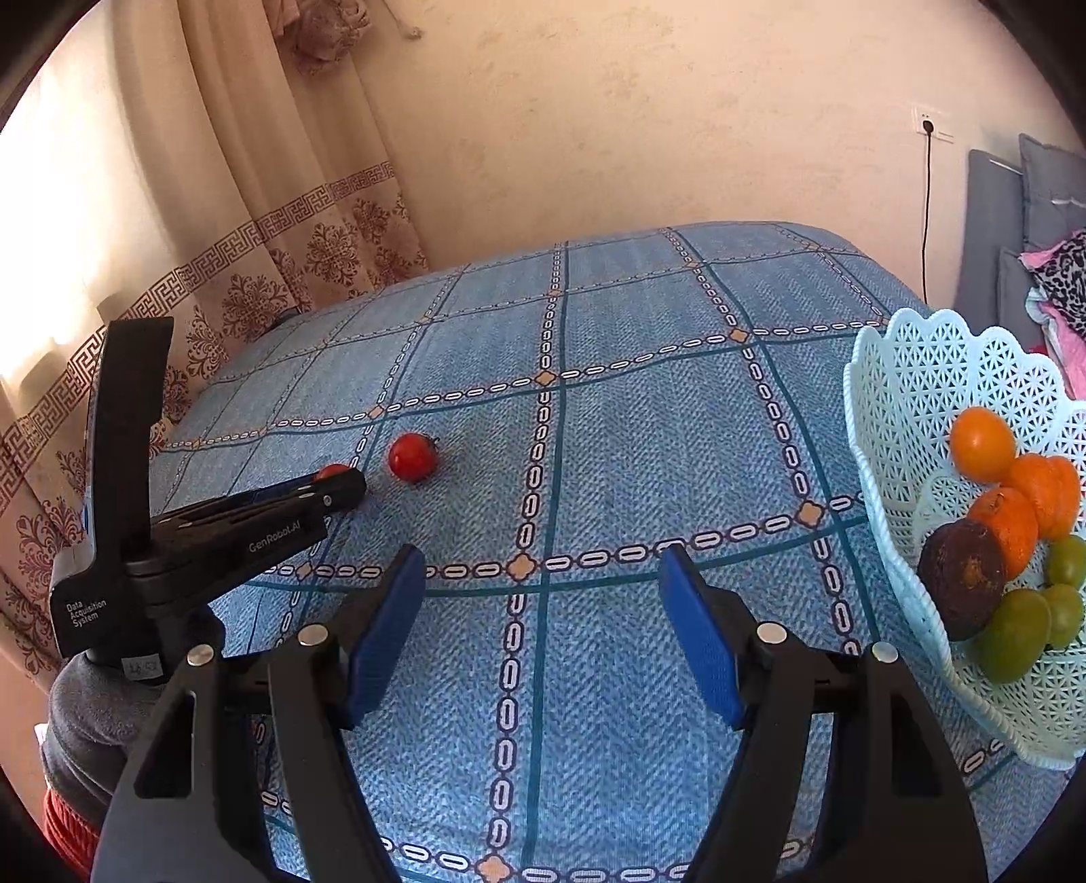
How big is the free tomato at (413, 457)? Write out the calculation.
Actual size ≈ 3.0 cm
Opposite edges: (387, 451), (439, 464)
Apparent size = sqrt((439 - 387)^2 + (464 - 451)^2) = 54 px
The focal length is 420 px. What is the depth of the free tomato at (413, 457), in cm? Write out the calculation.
Depth = focal length * actual size / apparent size = 420 * 3.0 / 54 = 23.3 cm
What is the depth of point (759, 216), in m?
0.851
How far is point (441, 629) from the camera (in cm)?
16.1
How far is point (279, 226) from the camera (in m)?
0.582
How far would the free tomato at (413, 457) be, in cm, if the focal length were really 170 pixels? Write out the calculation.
Depth = focal length * actual size / apparent size = 170 * 3.0 / 54 = 9.4 cm
